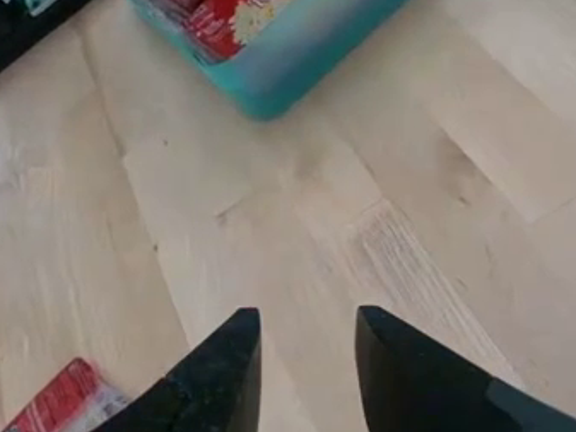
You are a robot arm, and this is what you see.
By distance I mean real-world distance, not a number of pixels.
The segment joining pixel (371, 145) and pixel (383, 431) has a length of 26 centimetres.
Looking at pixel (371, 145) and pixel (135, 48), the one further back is pixel (135, 48).
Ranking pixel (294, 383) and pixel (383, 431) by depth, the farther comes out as pixel (294, 383).
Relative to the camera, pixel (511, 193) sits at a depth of 29 centimetres.
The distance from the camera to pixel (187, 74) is 42 centimetres.
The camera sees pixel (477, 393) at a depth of 7 centimetres.
